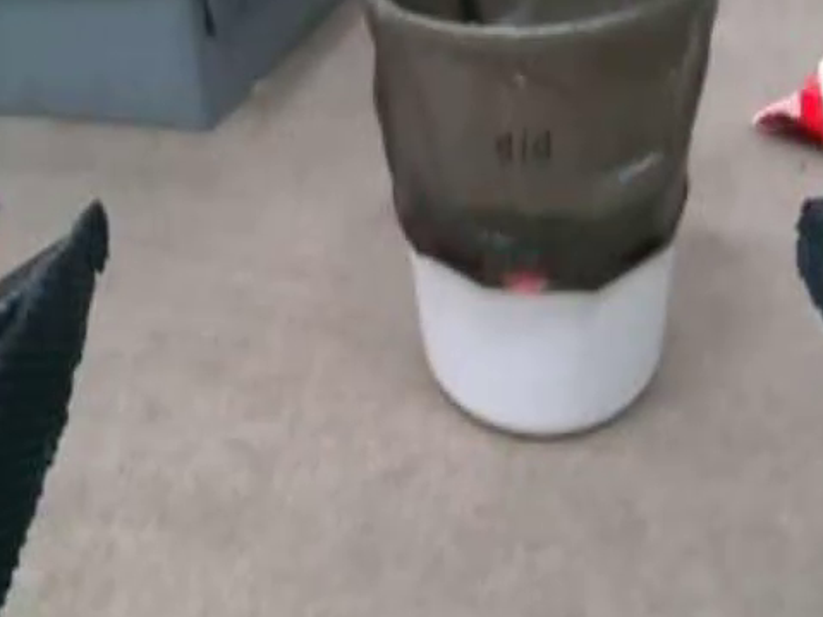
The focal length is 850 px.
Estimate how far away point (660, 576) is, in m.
0.541
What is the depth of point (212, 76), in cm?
109.8
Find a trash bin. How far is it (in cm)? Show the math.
Position in the image: (478, 93)
Endpoints: (385, 146), (686, 173)
Size in the image = sqrt((686 - 385)^2 + (173 - 146)^2) = 302 px
Physical size: about 21.3 cm
Distance from the camera = focal length * physical size / size in the image = 850 * 21.3 / 302 = 60.0 cm
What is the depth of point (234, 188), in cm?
99.9
